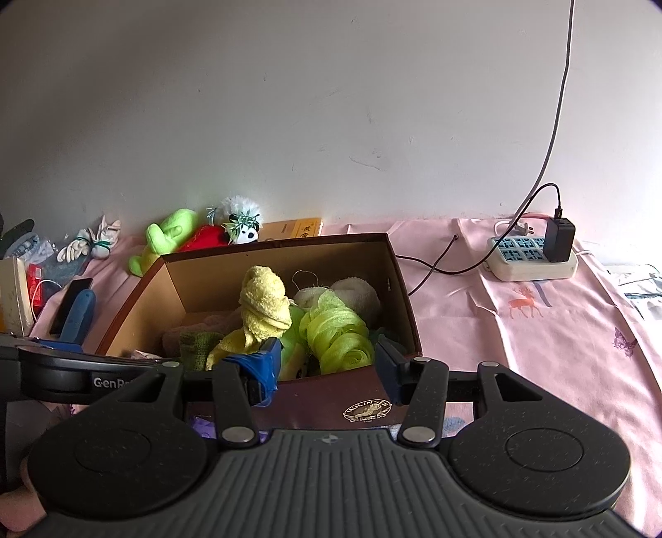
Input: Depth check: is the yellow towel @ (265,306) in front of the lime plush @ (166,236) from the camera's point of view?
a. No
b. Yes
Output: b
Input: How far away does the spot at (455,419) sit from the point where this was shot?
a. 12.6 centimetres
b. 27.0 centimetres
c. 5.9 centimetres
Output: b
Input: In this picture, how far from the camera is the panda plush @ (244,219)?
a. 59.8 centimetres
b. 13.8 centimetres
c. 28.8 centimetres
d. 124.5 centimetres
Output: a
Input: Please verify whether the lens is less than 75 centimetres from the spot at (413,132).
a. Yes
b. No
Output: a
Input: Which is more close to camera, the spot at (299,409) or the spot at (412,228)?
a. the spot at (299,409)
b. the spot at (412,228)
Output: a
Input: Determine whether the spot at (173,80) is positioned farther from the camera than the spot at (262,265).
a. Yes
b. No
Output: a
